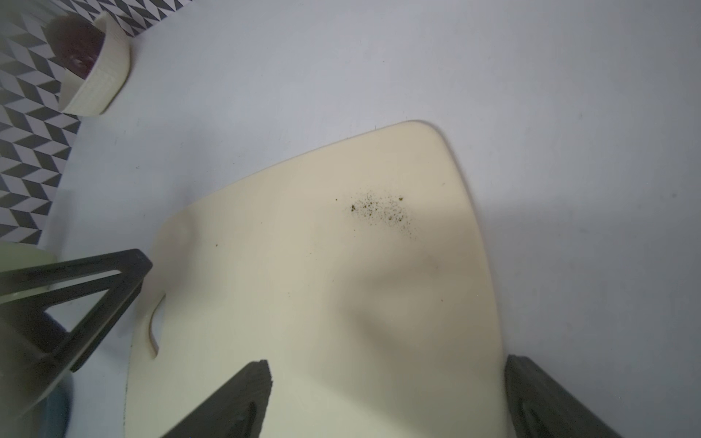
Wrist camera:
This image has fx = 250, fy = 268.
Nearer to camera: the spot at pixel (x=172, y=190), or the spot at pixel (x=388, y=125)?
The spot at pixel (x=388, y=125).

Is the separation between the spot at pixel (x=517, y=43) and the camera under 5 centimetres?
No.

Is the spot at pixel (x=460, y=395) less than 8 centimetres out from the lens?
No.

depth of the spot at pixel (x=461, y=359)
I need it in centimetres. A rough figure will do. Write numbers in words.
Ten centimetres.

Is the spot at pixel (x=84, y=212) at less than 67 centimetres from the camera?
Yes.

Let me know the depth of the spot at pixel (x=514, y=357). I need it in centimetres. A rough figure will do. Write numbers in words.
Nine centimetres.

